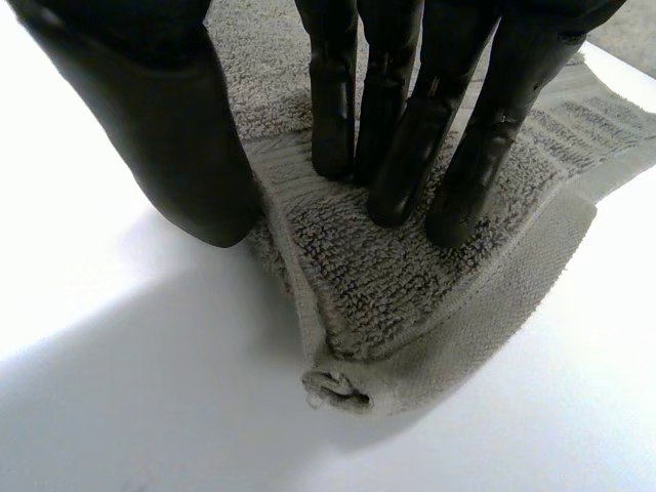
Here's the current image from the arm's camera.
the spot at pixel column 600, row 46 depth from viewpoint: 56 cm
